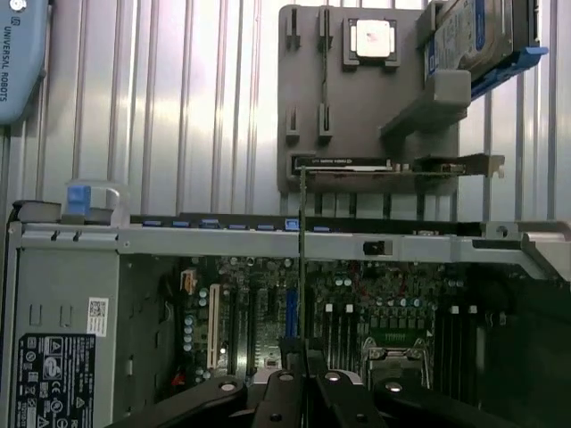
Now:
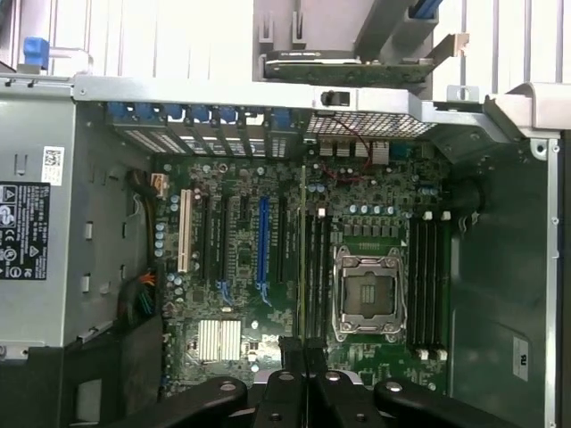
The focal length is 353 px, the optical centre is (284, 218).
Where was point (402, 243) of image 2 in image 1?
[428, 333]
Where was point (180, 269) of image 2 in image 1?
[209, 365]
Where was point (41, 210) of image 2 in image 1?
[87, 362]
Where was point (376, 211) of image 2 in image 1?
[403, 304]
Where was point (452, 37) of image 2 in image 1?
[486, 157]
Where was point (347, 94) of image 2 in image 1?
[390, 242]
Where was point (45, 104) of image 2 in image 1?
[90, 255]
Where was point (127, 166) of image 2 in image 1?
[159, 276]
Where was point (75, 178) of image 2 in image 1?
[119, 326]
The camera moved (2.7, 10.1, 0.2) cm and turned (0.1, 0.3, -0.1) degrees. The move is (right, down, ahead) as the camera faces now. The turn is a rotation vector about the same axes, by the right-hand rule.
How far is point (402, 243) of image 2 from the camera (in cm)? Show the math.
In image 1: (428, 333)
Lens distortion: small
Corrected for the turn = (428, 333) rotated by (-0.1, -0.3, 0.1) degrees = (426, 334)
Parallax in y = 334 - 243 = 91 px
Pixels from centre = 334 - 218 = 116 px
Depth = (focal length * move down - pixels from centre * move ahead) / parallax = (353 * 10.1 - 116 * 0.2) / 91 = (3565.3 - 23.2) / 91 = 3542.1 / 91 = 38.9 cm
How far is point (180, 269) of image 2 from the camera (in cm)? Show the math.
In image 1: (209, 365)
Lens distortion: small
Corrected for the turn = (209, 365) rotated by (-0.1, -0.3, 0.1) degrees = (207, 366)
Parallax in y = 366 - 269 = 97 px
Pixels from centre = 366 - 218 = 148 px
Depth = (focal length * move down - pixels from centre * move ahead) / parallax = (353 * 10.1 - 148 * 0.2) / 97 = (3565.3 - 29.6) / 97 = 3535.7 / 97 = 36.5 cm
